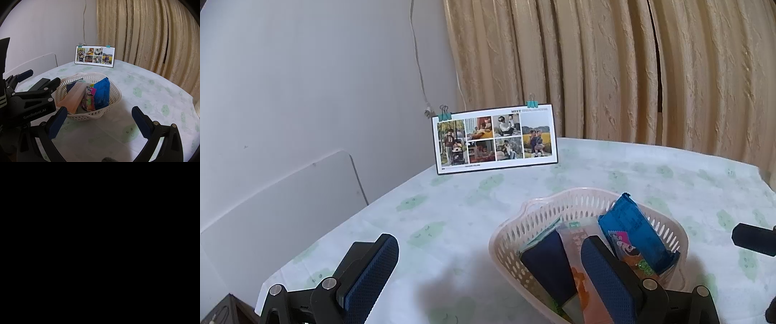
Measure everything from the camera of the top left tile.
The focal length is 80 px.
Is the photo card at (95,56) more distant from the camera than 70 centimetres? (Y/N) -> N
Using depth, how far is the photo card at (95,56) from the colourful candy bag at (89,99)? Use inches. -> 16.6 inches
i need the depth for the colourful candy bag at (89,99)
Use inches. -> 6.5 inches
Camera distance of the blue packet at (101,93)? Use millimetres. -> 182 millimetres
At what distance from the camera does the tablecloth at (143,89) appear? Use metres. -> 0.320 metres
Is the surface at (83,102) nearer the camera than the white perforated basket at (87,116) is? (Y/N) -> N
